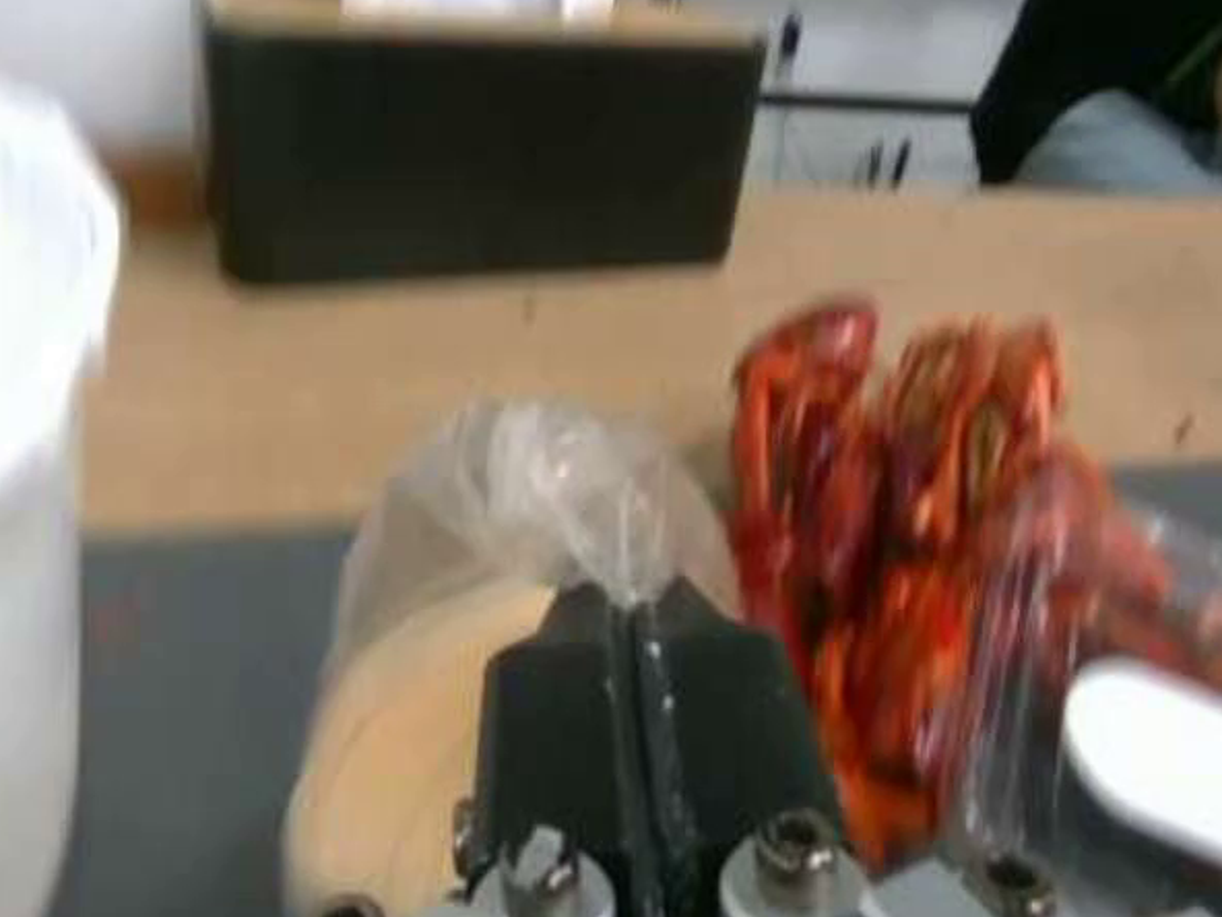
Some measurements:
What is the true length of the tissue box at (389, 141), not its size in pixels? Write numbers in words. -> Twenty-two centimetres
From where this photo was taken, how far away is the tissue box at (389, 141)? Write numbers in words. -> Thirty-seven centimetres
